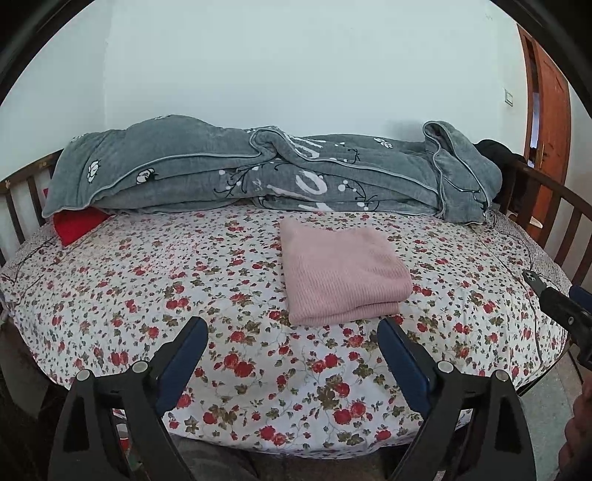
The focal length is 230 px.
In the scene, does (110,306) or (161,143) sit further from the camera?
(161,143)

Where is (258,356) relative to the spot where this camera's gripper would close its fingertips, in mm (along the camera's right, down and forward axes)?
(-44, 95, 146)

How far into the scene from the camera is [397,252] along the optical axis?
482 mm

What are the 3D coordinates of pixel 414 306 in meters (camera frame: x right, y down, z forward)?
(0.199, 0.079, 0.329)

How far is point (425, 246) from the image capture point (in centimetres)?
50.3

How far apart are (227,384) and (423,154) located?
0.969 m

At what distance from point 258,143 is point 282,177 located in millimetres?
155

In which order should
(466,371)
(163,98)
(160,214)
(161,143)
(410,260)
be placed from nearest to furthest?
(466,371), (410,260), (161,143), (160,214), (163,98)

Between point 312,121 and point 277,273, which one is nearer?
point 277,273

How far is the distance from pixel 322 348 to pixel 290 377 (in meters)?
0.057

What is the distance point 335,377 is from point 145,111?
4.061 ft

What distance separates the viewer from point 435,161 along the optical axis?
0.627m

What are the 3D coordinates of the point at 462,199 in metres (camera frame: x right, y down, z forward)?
(0.577, -0.197, 0.597)

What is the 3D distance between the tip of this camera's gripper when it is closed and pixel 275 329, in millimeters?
192

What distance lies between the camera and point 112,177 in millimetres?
518

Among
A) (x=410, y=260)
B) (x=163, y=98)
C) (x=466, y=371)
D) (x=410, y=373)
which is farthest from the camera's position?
(x=163, y=98)

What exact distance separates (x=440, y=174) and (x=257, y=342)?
752mm

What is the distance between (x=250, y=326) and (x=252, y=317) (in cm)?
1.6

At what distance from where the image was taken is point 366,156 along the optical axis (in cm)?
67.4

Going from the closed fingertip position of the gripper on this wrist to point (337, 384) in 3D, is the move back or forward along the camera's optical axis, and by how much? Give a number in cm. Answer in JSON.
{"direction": "forward", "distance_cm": 11.8}

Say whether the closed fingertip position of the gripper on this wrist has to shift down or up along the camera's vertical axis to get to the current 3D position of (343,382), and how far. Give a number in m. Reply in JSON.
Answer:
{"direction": "down", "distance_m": 0.122}

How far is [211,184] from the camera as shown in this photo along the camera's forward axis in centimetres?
61.7

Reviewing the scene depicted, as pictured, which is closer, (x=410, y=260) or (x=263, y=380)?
(x=263, y=380)

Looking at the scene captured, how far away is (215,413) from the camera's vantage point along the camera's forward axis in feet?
0.742

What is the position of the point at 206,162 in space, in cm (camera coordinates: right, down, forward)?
(-25.1, -27.8, 59.0)

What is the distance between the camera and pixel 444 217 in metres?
0.657

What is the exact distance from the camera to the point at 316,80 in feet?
2.410
